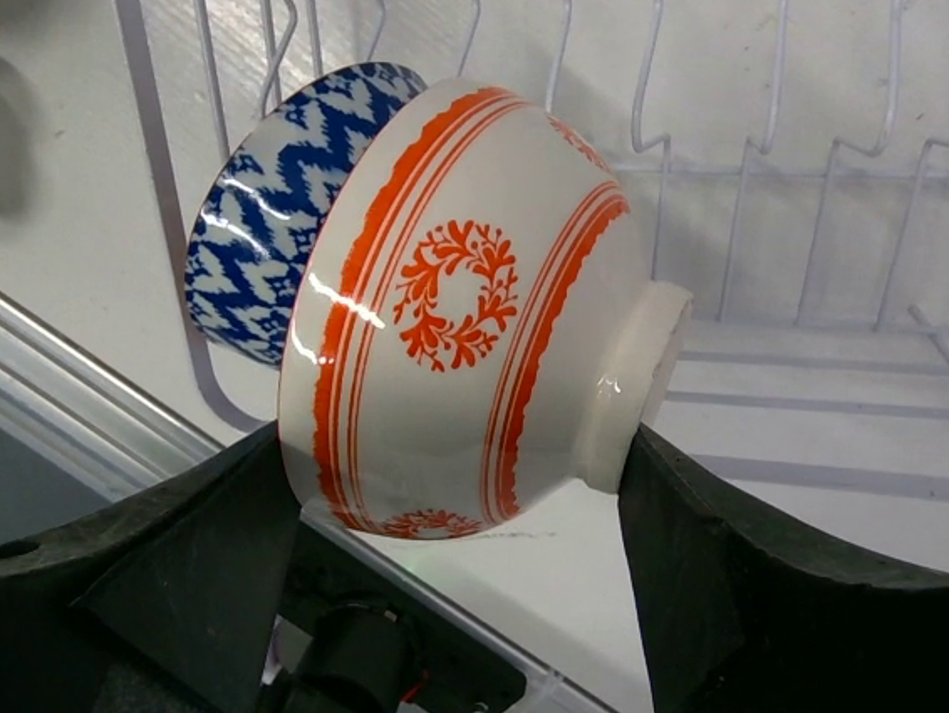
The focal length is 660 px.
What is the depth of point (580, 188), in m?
0.130
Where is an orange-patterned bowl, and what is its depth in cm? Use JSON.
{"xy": [478, 341], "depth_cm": 11.7}
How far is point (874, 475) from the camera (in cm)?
20.3
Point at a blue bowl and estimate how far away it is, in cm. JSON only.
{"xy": [262, 215], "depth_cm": 18.2}
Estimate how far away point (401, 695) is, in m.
0.375
